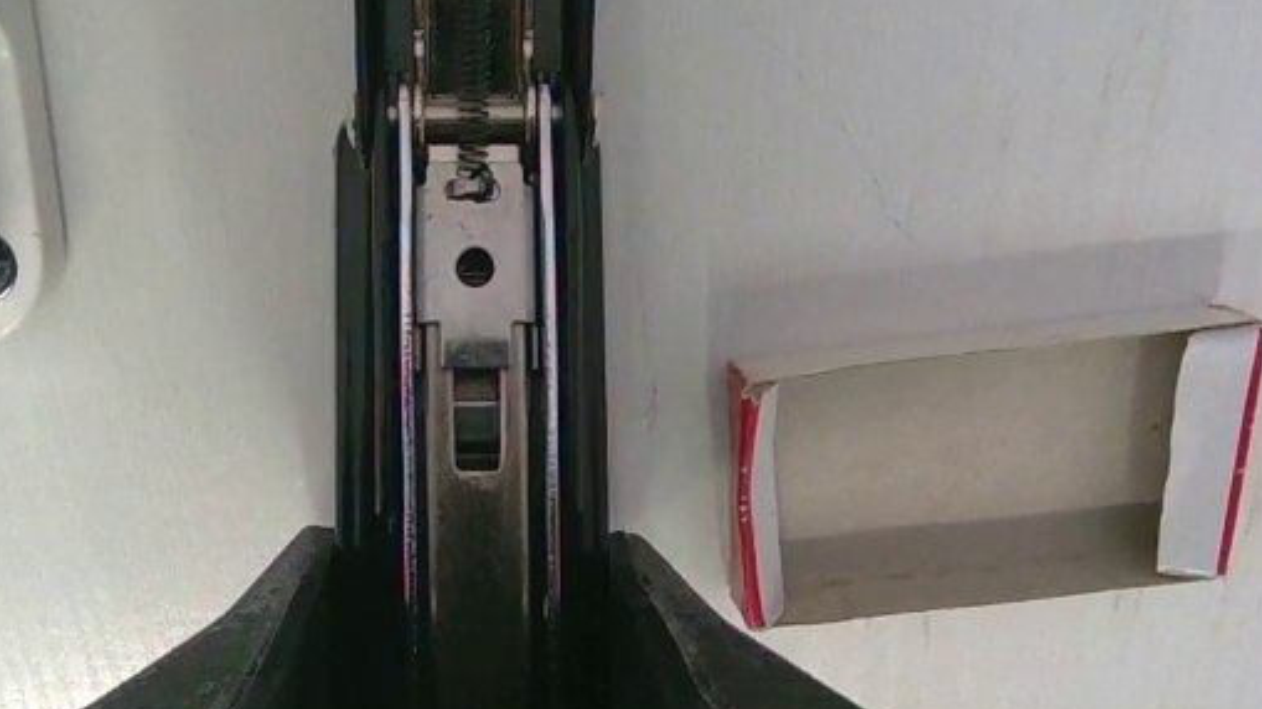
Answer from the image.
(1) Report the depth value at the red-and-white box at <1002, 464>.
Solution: about 15.1 cm
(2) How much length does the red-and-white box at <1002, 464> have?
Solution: about 6.9 cm
